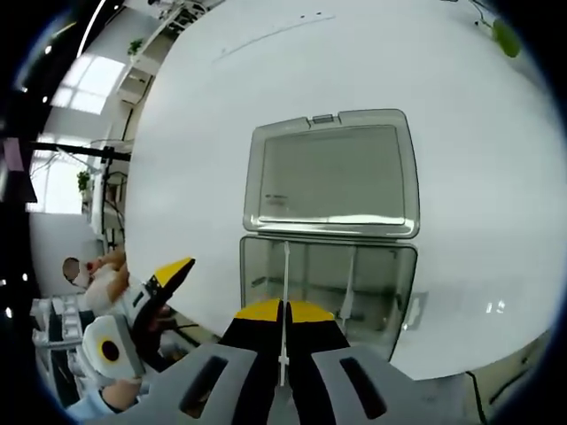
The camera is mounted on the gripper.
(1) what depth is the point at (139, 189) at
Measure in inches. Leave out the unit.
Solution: 16.8
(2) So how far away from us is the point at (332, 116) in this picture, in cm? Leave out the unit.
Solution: 15.7
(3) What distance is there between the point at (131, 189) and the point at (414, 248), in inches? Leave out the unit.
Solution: 27.9
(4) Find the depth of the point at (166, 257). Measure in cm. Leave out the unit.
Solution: 33.6
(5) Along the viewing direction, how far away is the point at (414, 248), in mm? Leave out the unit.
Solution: 113
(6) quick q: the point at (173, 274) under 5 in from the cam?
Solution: No
